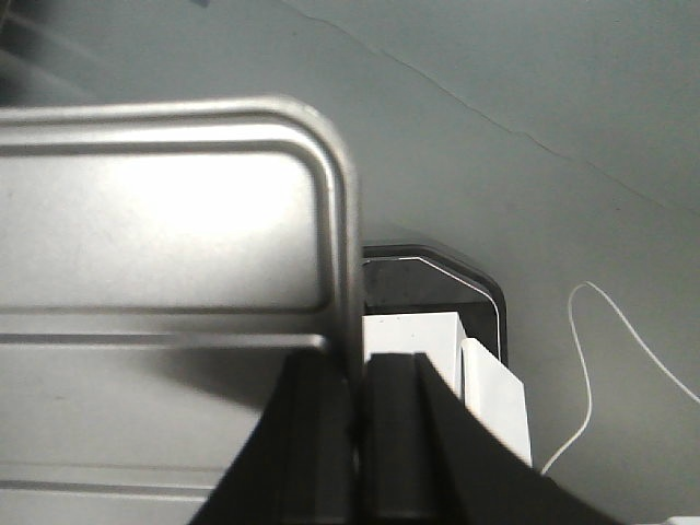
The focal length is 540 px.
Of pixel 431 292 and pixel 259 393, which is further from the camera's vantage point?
pixel 431 292

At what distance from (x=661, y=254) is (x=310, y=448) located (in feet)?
3.295

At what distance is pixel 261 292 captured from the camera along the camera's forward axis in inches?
4.79

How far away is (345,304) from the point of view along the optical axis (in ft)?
0.386

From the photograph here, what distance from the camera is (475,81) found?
90.1 cm

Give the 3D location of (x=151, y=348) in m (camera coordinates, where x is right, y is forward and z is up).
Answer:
(-0.047, 0.129, -0.024)

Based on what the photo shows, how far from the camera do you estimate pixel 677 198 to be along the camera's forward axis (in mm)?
925

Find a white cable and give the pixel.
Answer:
(583, 363)

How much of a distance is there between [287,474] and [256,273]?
5.2 centimetres

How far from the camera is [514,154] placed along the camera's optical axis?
0.887 meters

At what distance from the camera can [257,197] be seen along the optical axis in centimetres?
11.7

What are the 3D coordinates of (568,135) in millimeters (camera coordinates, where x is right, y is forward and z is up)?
(353, 881, 181)

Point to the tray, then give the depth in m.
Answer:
(164,241), 0.120 m

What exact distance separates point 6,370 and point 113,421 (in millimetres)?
29

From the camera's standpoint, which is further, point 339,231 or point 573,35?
point 573,35

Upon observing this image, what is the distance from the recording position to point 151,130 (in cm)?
11.3

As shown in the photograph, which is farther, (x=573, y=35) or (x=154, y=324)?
(x=573, y=35)

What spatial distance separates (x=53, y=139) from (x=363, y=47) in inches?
35.36

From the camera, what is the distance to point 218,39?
1199 mm
